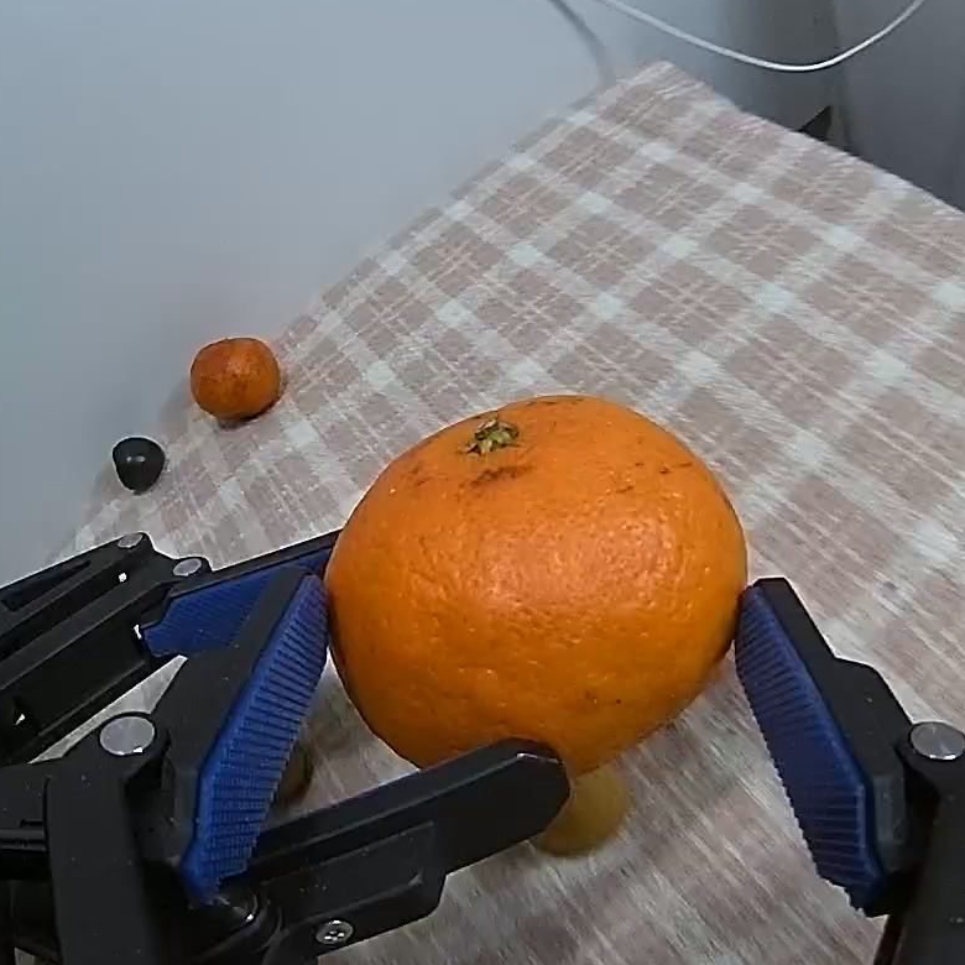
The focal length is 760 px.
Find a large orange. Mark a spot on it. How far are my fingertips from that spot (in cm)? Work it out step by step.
Where the fingertips would meet: at (530, 603), depth ~ 12.9 cm
Large orange: at (537, 573), depth ~ 10.2 cm
Ahead = object depth - fingertip depth = 10.2 - 12.9 = -2.7 cm
Right of the fingertips ~ 0.1 cm
Down from the fingertips ~ -1.2 cm
Distance = sqrt(ahead**2 + right**2 + down**2) = sqrt((-2.7)**2 + 0.1**2 + (-1.2)**2) = 3.0 cm
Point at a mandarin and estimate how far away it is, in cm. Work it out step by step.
Location: (234, 379)
Edges: (218, 339), (251, 421)
Span in the image = sqrt((251 - 218)**2 + (421 - 339)**2) = 88 px
Physical span ~ 3.7 cm
Depth = focal length * physical span / span in the image = 760 * 3.7 / 88 = 32.0 cm
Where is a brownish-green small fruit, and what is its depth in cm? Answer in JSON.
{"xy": [584, 825], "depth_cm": 16.0}
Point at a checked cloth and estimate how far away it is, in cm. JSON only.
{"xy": [949, 476], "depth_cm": 19.2}
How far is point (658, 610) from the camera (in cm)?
10.3
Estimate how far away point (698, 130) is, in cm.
31.7
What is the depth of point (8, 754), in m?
0.112
